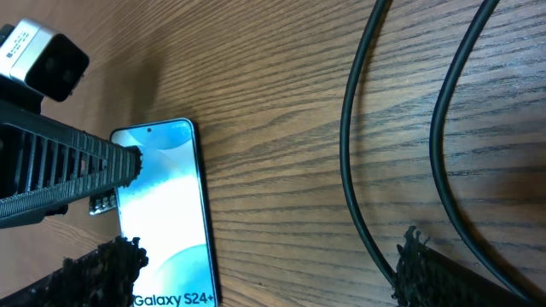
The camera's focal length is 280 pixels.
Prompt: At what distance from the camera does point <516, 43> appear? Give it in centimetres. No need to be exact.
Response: ~10 centimetres

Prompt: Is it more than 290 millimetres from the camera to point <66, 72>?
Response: No

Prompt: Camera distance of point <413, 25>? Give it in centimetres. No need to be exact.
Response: ~12 centimetres

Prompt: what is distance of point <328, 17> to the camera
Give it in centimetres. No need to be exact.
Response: ~15 centimetres

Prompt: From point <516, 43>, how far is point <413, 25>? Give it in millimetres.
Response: ~39 millimetres

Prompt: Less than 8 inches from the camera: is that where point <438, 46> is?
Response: Yes

